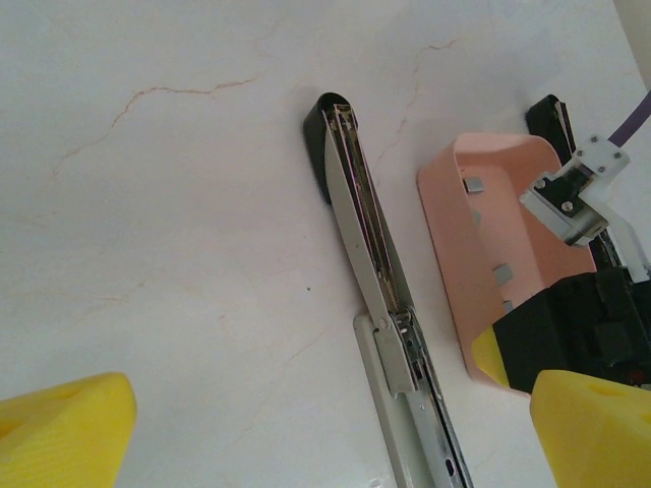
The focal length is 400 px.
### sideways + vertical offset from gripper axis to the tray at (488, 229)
Go 5.1 inches right and 2.3 inches down.

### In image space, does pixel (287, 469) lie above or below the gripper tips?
In the photo, pixel (287, 469) is below the gripper tips.

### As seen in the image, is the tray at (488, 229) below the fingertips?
No.

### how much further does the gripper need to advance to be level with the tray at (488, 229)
The tray at (488, 229): 9.2 inches.

